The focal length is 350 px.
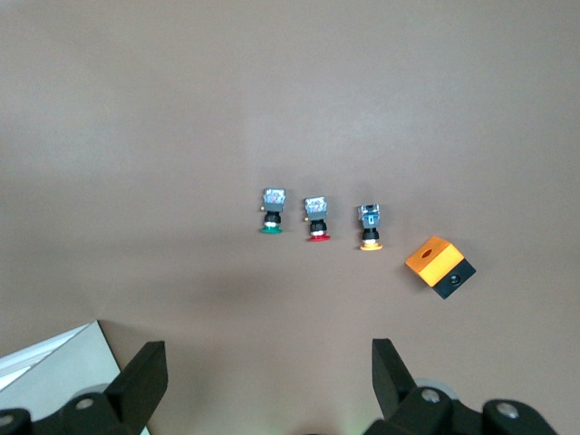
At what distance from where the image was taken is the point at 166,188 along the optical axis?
0.623 m

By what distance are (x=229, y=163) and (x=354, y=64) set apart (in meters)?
0.272

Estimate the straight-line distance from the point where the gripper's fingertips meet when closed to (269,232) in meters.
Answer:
0.445

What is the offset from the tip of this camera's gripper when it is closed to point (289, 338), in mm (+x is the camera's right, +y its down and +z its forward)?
(6, 167, 501)

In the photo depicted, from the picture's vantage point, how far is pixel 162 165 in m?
0.617

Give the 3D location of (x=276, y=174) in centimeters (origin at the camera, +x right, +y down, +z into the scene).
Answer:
(-2.7, -7.8, 62.0)

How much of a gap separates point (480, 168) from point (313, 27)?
1.240 feet

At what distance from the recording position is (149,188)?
622 millimetres

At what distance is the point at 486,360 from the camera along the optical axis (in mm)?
670

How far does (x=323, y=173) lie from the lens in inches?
24.38

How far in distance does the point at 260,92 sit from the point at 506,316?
61.1 cm

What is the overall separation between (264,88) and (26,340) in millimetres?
650

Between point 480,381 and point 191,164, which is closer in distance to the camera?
point 191,164

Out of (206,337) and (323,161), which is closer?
(323,161)

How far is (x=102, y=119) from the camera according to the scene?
0.605m

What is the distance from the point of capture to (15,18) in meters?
0.582

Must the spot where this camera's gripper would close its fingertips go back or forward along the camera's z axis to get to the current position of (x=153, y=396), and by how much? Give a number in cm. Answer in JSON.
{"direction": "back", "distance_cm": 2.9}

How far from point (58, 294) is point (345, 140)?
0.601 metres

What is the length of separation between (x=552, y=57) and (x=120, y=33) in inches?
28.75

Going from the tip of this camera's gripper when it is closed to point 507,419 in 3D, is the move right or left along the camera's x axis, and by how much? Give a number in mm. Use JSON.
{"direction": "right", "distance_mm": 68}

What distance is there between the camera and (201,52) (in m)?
0.588

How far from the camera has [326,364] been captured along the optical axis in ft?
2.211

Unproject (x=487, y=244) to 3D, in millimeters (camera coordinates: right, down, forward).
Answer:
(356, 46, 636)

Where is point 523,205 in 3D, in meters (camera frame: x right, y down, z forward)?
(0.415, -0.025, 0.624)
